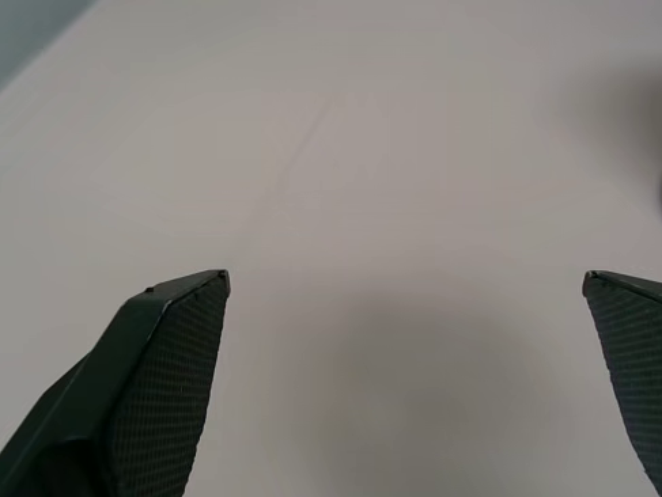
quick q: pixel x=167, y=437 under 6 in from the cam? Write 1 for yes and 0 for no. 1
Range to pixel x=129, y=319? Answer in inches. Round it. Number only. 3
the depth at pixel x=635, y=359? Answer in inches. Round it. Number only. 3
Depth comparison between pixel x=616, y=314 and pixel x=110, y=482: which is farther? pixel x=616, y=314
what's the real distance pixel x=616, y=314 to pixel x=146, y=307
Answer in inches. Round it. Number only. 3
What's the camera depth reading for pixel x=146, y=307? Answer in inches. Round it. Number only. 3
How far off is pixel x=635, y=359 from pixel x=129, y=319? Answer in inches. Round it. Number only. 3
